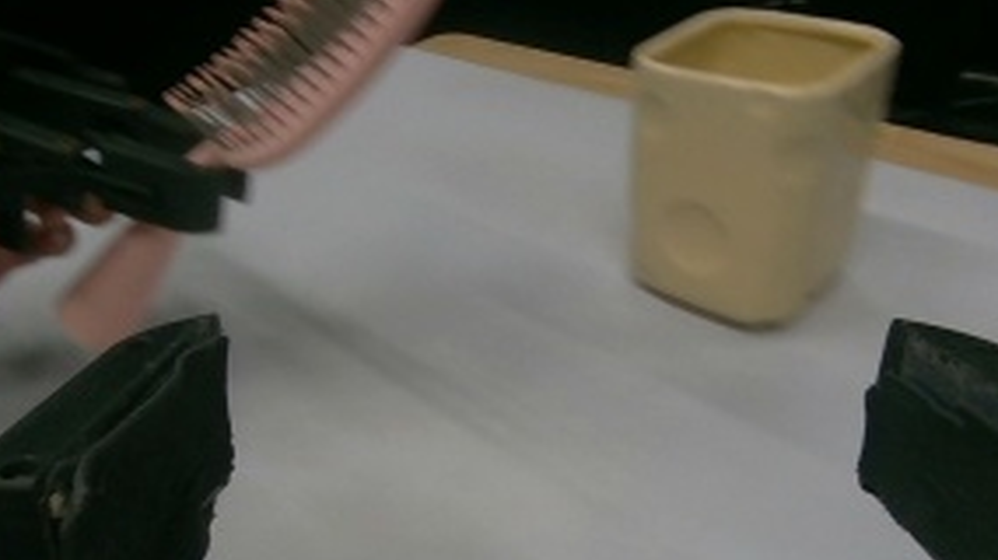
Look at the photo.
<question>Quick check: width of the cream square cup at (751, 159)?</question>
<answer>10 cm</answer>
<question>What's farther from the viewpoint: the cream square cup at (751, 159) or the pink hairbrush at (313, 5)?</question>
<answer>The cream square cup</answer>
